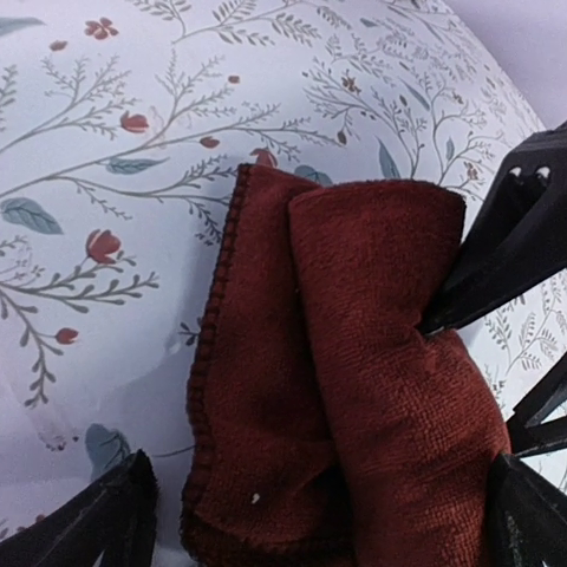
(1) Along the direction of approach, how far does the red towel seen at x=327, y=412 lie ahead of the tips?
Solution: about 0.018 m
